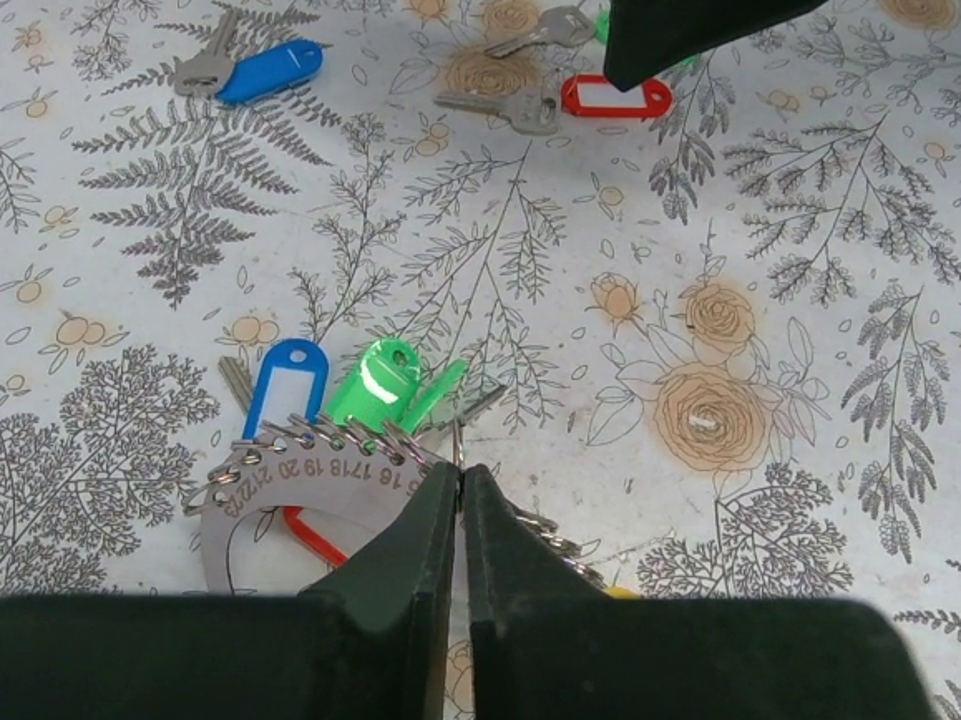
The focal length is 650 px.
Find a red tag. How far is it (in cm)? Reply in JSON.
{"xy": [590, 95], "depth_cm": 27.5}
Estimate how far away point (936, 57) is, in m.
0.298
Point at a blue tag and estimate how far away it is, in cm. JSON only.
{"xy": [291, 63], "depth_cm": 26.8}
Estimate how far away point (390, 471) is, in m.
0.173
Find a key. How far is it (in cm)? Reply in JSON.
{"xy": [563, 25], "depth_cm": 29.2}
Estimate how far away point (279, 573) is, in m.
0.194
